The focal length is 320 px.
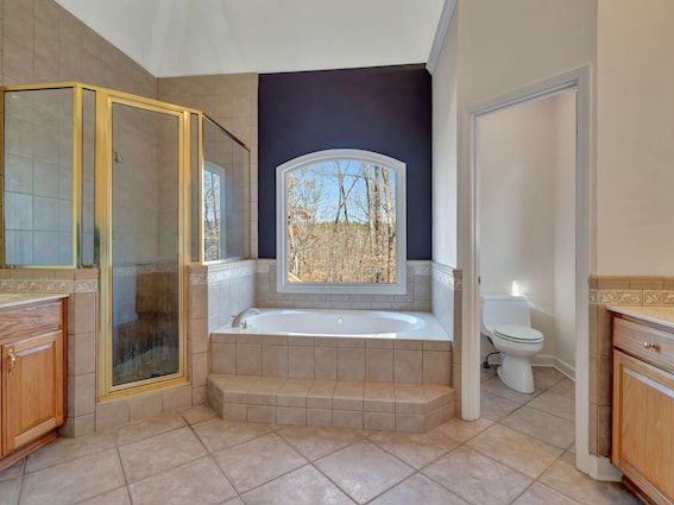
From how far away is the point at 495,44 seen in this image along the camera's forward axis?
1925mm

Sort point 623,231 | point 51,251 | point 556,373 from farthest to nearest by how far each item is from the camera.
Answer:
point 556,373
point 51,251
point 623,231

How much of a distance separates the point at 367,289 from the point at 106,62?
9.87ft

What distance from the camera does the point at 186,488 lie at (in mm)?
1481

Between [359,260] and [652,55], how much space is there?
2331 mm

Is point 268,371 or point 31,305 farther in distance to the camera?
point 268,371

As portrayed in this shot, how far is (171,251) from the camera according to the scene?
232cm

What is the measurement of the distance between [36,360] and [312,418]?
5.13 ft

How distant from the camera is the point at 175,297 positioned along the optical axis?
230 cm

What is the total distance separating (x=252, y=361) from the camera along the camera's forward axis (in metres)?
2.33

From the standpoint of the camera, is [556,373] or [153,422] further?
[556,373]

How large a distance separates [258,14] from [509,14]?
1694 mm

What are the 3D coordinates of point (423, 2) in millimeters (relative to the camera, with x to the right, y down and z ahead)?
(610, -1761, 2267)

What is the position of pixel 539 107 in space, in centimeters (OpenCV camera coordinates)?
(191, -137, 305)

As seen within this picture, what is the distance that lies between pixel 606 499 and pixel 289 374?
1.78 m

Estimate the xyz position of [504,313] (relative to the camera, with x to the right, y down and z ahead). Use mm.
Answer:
(1546, 562, 2975)

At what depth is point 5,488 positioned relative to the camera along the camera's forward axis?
57.7 inches

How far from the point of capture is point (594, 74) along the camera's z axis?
1.57m

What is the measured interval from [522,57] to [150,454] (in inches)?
119

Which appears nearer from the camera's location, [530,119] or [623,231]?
[623,231]

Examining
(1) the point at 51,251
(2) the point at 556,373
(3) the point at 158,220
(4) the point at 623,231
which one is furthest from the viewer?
(2) the point at 556,373

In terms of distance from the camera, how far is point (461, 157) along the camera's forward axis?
2.08 metres

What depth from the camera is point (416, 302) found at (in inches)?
123
